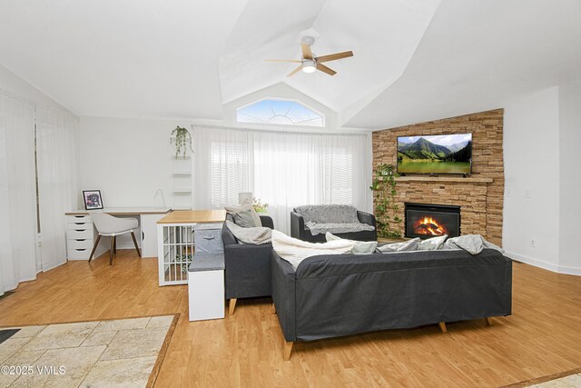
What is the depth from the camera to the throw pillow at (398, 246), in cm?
249.5
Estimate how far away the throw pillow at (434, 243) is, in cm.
251.2
